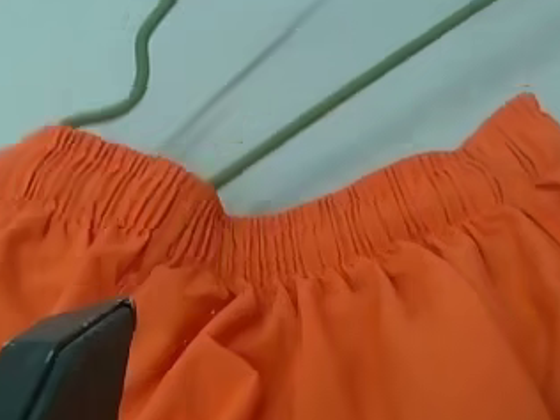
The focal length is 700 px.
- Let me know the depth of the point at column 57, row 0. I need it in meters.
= 0.37
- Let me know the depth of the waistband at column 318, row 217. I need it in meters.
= 0.20
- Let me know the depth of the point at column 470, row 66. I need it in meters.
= 0.25
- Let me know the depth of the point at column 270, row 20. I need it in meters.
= 0.30
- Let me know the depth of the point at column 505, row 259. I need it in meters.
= 0.17
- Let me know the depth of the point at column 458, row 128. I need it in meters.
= 0.23
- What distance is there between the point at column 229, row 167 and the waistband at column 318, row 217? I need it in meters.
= 0.06
